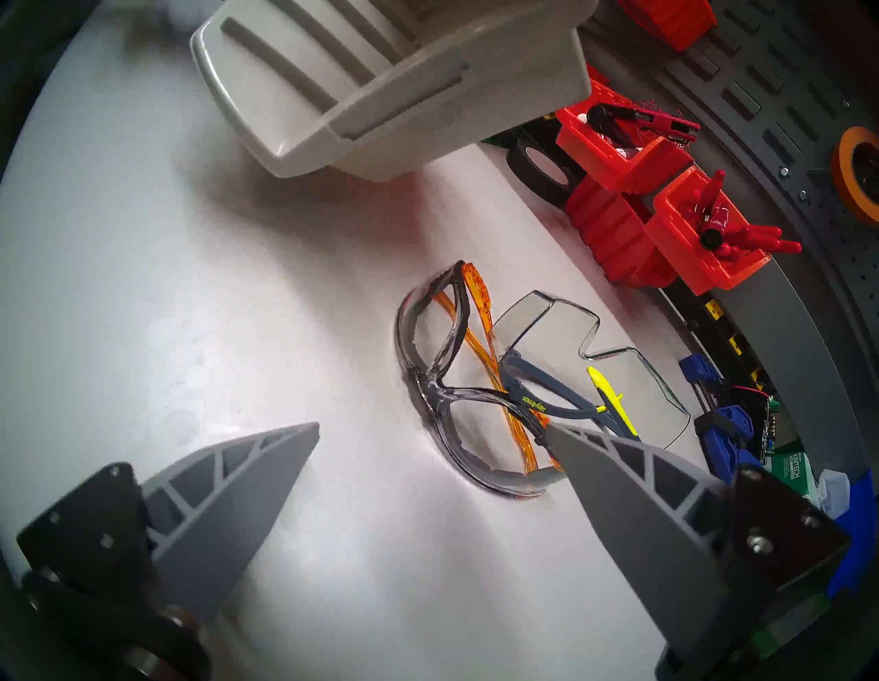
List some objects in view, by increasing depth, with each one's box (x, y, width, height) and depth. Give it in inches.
red plastic bin: [644, 165, 127, 130], 10.7 in
blue clamp: [694, 405, 67, 79], 11.9 in
red plastic bin: [556, 81, 136, 113], 12.0 in
blue clamp: [679, 354, 42, 30], 14.4 in
red plastic bin: [565, 176, 112, 112], 15.4 in
black tape roll: [506, 139, 72, 68], 16.9 in

